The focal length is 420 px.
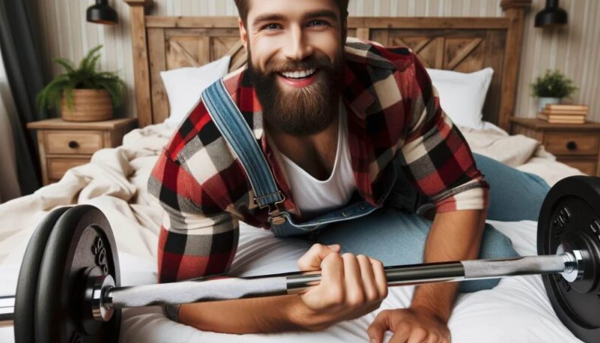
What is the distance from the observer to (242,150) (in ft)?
2.43

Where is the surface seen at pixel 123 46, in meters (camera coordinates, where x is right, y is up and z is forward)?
(-1.16, 0.83, 2.84)

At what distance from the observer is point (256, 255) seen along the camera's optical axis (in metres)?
0.94

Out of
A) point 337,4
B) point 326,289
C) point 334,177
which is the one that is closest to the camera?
point 326,289

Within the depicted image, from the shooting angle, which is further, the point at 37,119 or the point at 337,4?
the point at 37,119

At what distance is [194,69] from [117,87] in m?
0.49

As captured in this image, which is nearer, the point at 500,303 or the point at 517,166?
the point at 500,303

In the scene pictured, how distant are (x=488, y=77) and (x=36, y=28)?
2886 mm

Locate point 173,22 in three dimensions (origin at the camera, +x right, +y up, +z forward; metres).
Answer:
(-0.79, 0.95, 2.70)

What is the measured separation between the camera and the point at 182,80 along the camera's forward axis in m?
2.56

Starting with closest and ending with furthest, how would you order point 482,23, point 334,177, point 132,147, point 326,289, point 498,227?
point 326,289 < point 334,177 < point 498,227 < point 132,147 < point 482,23

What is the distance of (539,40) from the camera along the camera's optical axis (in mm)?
2680

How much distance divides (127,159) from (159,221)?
67 cm

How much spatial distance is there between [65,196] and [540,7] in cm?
288

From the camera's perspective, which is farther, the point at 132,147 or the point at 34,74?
the point at 34,74

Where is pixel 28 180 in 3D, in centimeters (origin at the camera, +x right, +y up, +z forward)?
(-163, -5, 266)

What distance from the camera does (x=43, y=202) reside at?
128 cm

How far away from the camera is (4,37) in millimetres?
2490

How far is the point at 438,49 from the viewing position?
2618 millimetres

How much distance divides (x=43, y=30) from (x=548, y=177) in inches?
121

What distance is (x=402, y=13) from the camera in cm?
271

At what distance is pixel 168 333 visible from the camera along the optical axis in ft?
2.26

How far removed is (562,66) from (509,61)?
1.54 ft
